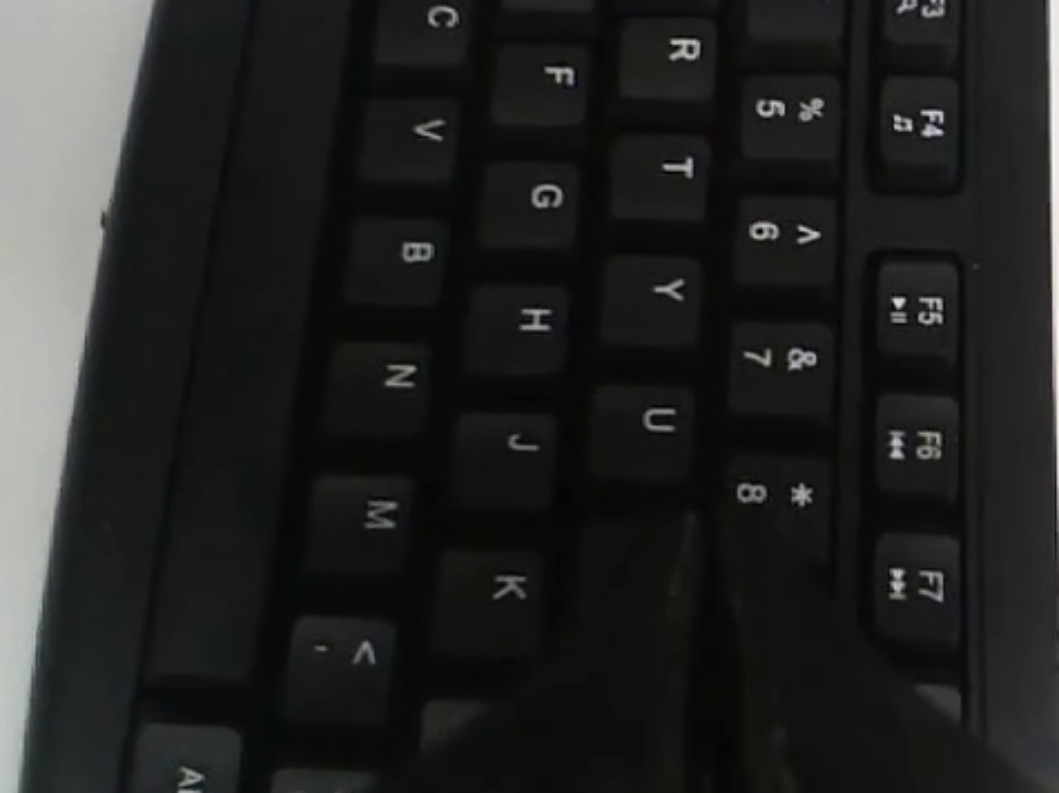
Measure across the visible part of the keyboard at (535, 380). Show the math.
True span ≈ 14.4 cm
Opposite edges: (81, 380), (1051, 380)
Span in the image = 1051 − 81 = 970 px
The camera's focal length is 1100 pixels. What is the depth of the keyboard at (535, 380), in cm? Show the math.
Distance = focal length × true span ÷ span in the image = 1100 × 14.4 ÷ 970 = 16.3 cm
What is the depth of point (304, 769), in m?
0.147
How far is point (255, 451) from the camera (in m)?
0.158
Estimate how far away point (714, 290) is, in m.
0.160
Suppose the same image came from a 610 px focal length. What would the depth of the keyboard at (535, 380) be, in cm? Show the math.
Distance = focal length × true span ÷ span in the image = 610 × 14.4 ÷ 970 = 9.1 cm
